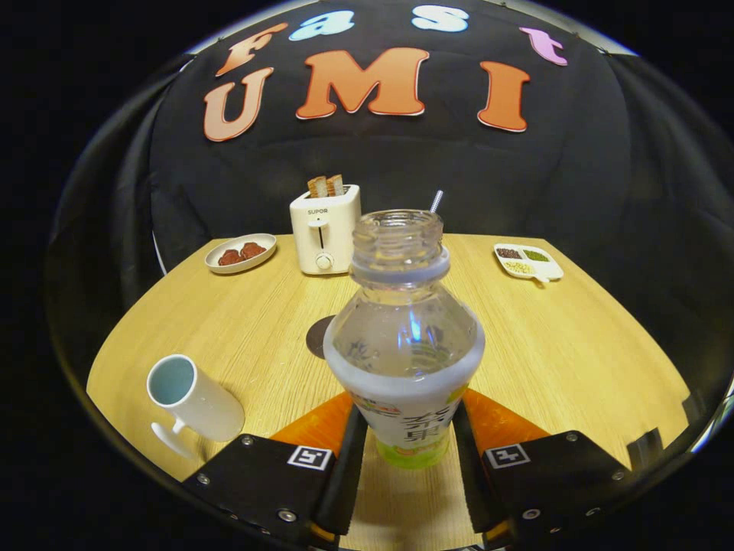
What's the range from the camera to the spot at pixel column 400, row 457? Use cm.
12.4 cm, roughly.
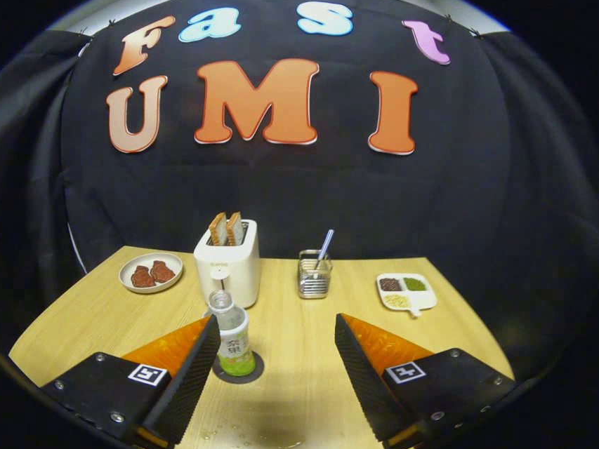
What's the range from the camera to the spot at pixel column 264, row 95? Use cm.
52.9 cm, roughly.
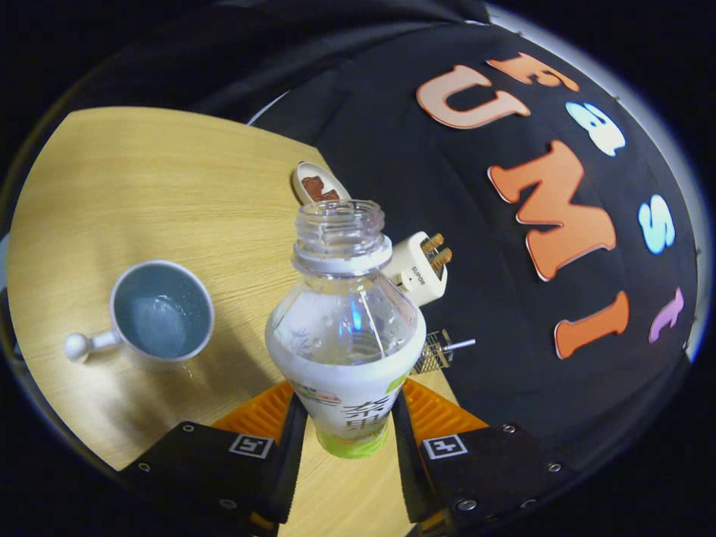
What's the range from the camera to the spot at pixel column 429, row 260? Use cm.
44.3 cm, roughly.
